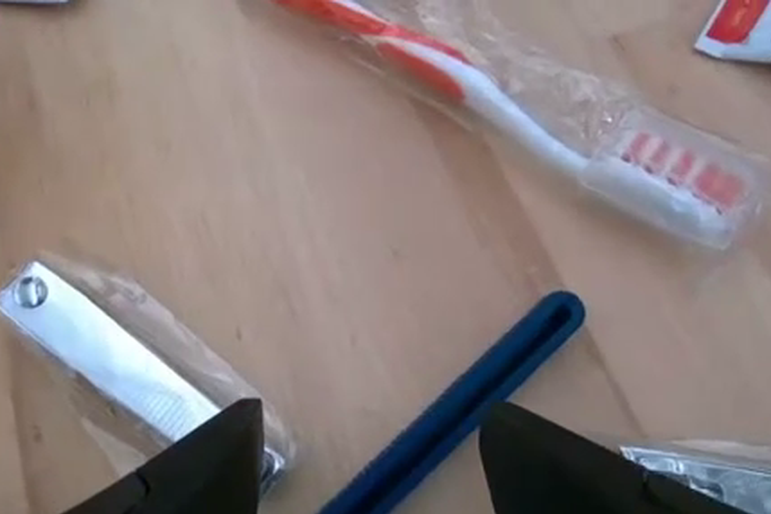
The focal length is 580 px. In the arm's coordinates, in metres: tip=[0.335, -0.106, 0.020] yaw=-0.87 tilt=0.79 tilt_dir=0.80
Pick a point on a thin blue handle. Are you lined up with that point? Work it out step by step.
Thin blue handle: pixel (356, 511)
Spot straight below the gripper: (378, 455)
Error right in the picture ~ -0.005 m
Error up in the picture ~ -0.013 m
Picture right, in the arm's axes = (cos(yaw), sin(yaw)) = (cos(-0.87), sin(-0.87)) = (0.645, -0.764)
Picture up, in the arm's axes = (-sin(yaw), cos(yaw)) = (0.764, 0.645)
Move = error right * picture right + error up * picture up = -0.005 * (0.645, -0.764) + (-0.013) * (0.764, 0.645) = (-0.013, -0.005) m
Goal = tip + move = (0.335, -0.106) + (-0.013, -0.005) = (0.322, -0.111) m
Distance to move = sqrt((-0.013)**2 + (-0.005)**2) = 0.014 m
Lined up (within 0.02 m)? 0.014 < 0.02, so yes
